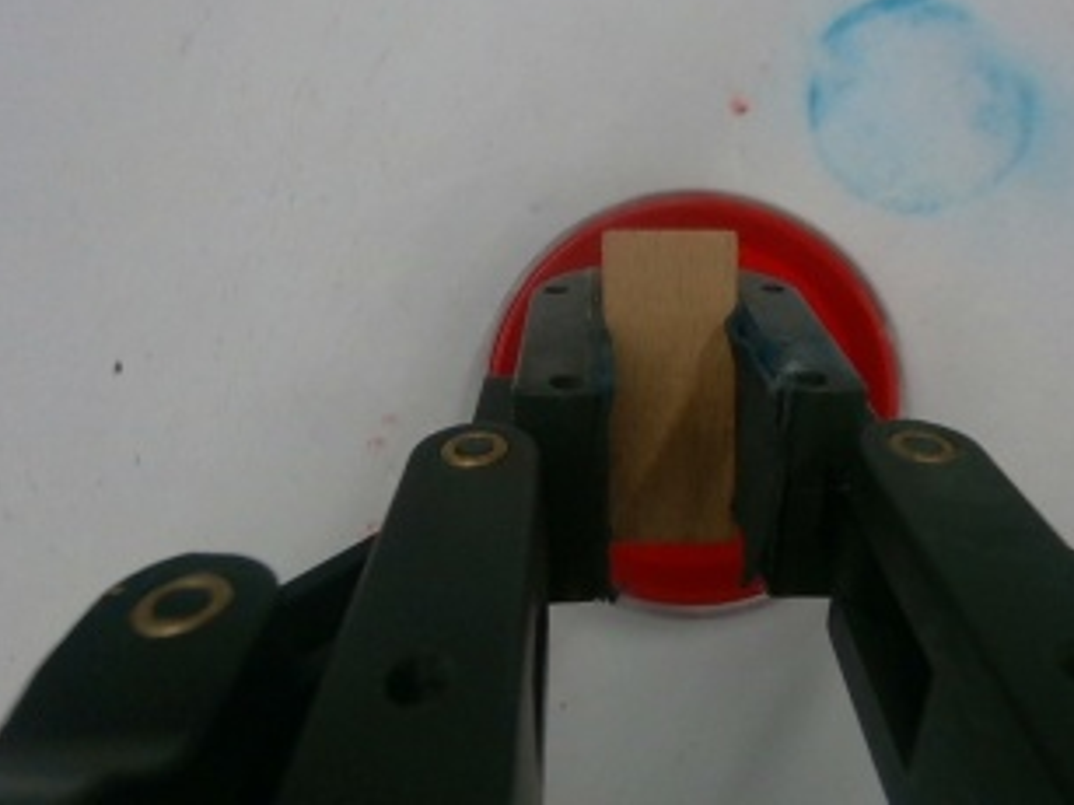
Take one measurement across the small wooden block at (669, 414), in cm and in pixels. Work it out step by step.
Real span ≈ 3.9 cm
Edges: (669, 232), (669, 540)
Span in pixels = 540 - 232 = 308 px
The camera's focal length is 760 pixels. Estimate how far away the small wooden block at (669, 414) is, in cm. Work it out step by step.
Depth = focal length · real span / span in pixels = 760 · 3.9 / 308 = 9.6 cm
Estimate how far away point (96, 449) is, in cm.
16.6
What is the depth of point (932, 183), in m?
0.155
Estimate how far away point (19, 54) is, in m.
0.183
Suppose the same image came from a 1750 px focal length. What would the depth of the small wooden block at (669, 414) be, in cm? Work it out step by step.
Depth = focal length · real span / span in pixels = 1750 · 3.9 / 308 = 22.2 cm
